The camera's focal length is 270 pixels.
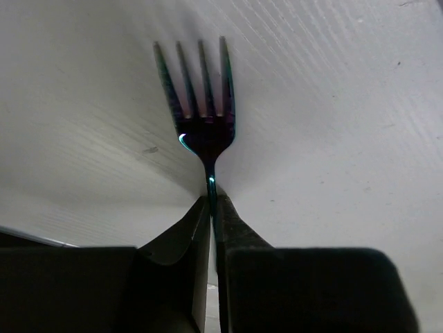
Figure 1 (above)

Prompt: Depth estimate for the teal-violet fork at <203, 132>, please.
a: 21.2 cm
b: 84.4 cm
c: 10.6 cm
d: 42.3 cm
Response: c: 10.6 cm

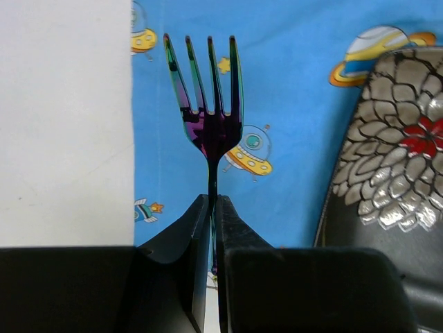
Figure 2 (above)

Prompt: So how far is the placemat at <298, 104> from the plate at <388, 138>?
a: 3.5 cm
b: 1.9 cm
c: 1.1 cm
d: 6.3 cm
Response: d: 6.3 cm

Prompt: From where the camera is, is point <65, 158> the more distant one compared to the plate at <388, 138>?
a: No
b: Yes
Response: b: Yes

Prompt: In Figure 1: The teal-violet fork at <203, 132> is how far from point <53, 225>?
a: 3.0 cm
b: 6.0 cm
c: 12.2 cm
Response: c: 12.2 cm

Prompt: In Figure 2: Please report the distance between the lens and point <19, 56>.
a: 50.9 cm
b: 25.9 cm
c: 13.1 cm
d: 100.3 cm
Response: b: 25.9 cm

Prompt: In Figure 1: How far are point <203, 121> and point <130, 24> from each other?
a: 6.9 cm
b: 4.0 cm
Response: b: 4.0 cm

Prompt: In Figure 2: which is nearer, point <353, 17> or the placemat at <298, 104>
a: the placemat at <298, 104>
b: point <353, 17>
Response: b: point <353, 17>

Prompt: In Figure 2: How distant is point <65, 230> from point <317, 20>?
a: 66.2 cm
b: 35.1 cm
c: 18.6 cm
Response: b: 35.1 cm

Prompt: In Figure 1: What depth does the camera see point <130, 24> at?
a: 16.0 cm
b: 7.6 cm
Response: b: 7.6 cm

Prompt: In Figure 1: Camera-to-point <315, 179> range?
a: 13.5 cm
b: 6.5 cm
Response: a: 13.5 cm

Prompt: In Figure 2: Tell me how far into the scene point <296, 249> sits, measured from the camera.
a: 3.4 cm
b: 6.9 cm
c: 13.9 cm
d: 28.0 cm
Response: a: 3.4 cm

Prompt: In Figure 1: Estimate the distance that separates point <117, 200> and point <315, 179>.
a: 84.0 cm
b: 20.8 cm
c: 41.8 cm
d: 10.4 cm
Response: d: 10.4 cm

